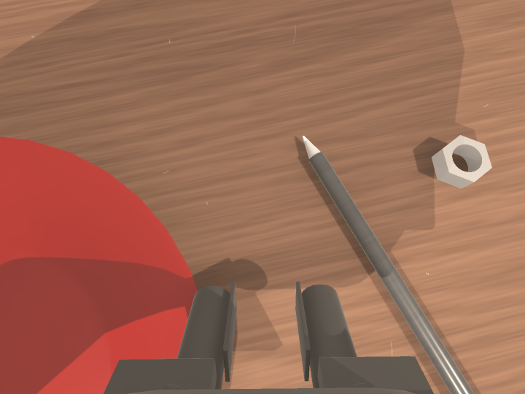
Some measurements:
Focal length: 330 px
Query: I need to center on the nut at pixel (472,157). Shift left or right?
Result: Right.
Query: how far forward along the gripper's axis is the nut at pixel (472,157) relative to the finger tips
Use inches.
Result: 2.1 in.
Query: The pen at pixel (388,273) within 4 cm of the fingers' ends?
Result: No.
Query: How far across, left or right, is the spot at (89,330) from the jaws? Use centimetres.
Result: Left: 7.0 cm.
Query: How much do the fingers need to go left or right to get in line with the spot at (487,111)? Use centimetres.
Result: Right: 10.9 cm.
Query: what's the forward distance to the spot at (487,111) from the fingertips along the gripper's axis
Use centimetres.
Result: 7.4 cm.
